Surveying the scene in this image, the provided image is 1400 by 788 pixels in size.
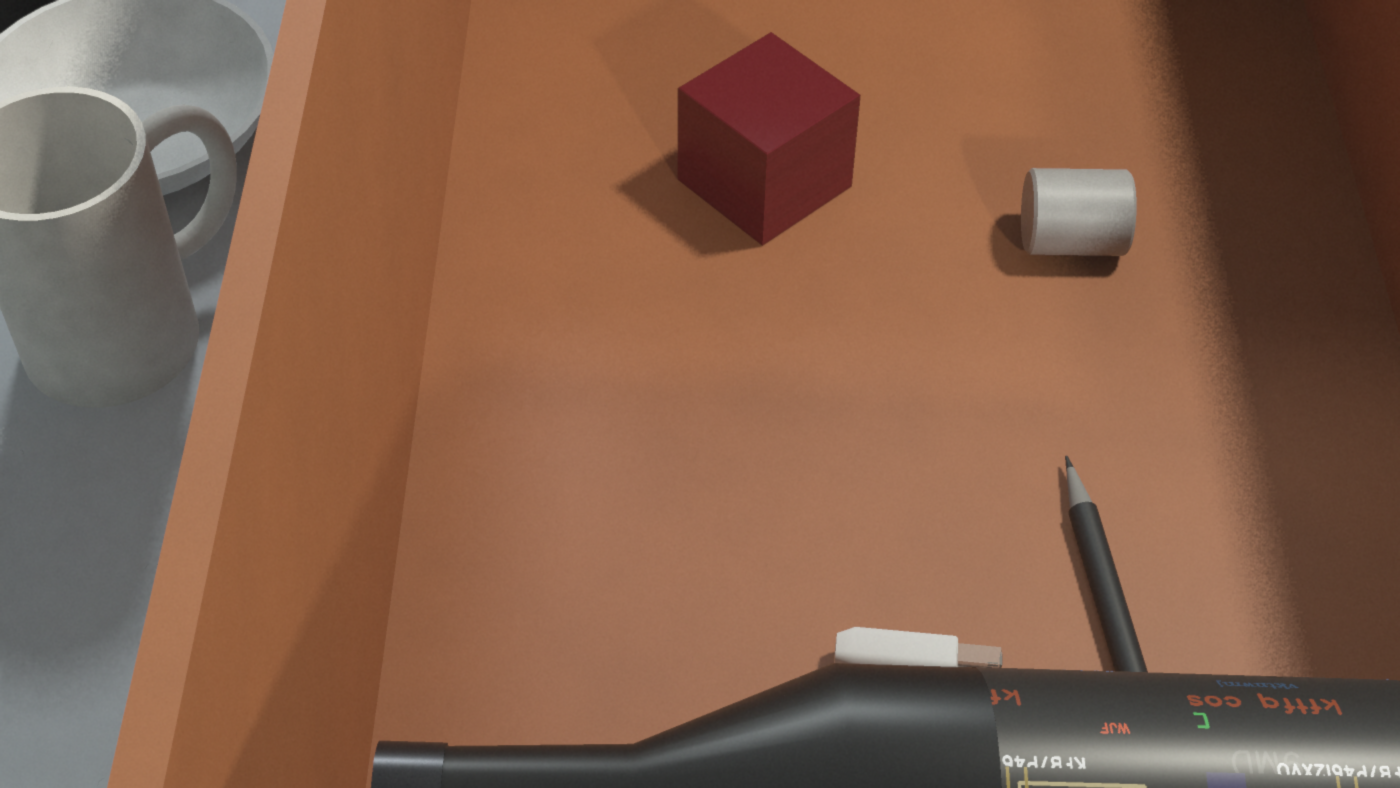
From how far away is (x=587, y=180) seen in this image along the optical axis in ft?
2.66

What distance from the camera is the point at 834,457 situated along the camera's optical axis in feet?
2.37

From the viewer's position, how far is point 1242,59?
86.4cm

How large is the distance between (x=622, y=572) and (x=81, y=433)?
21.2cm

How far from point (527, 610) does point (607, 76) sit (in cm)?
27.7

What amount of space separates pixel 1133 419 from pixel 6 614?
16.20 inches

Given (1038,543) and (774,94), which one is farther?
(774,94)

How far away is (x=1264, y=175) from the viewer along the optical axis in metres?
0.82

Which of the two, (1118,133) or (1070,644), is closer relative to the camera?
(1070,644)

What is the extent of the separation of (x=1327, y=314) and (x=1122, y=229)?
88 mm

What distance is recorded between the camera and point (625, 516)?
703mm

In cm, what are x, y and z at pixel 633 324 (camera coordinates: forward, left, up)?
(76.1, 2.6, 2.7)

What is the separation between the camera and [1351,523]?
0.70 meters

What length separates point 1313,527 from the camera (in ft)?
2.31

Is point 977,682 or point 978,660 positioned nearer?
point 977,682

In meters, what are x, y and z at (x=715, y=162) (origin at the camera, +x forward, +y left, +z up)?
(0.782, -0.006, 0.092)

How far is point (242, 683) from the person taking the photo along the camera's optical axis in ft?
1.50
